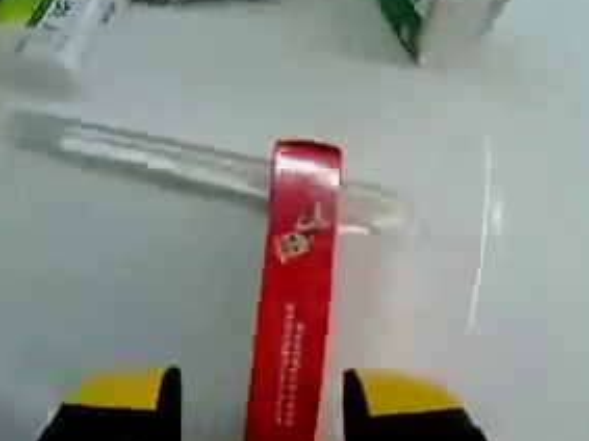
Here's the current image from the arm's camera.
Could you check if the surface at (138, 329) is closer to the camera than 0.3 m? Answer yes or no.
yes
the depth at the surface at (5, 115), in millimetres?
205 mm
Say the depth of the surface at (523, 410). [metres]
0.168 m
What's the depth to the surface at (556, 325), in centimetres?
17.7 cm
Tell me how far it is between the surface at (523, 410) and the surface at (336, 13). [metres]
0.217 m
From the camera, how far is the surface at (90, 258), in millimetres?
187 mm
